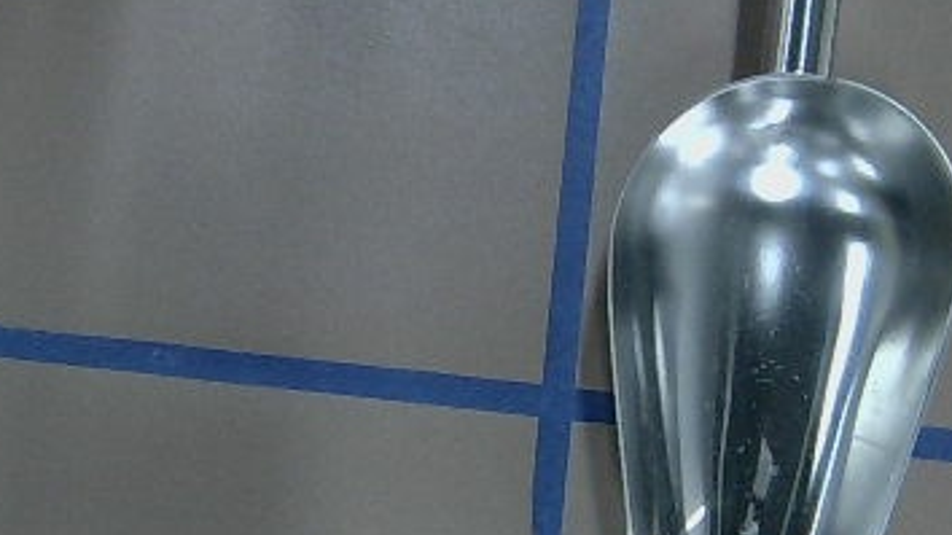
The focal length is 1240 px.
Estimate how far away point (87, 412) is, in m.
0.383
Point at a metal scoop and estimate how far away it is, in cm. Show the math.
Pixel: (791, 221)
Edges: (638, 165), (950, 165)
Span in pixels = 950 − 638 = 312 px
Physical span ≈ 8.2 cm
Depth = focal length × physical span ÷ span in pixels = 1240 × 8.2 ÷ 312 = 32.6 cm
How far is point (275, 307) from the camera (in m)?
0.385
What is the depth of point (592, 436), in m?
0.378
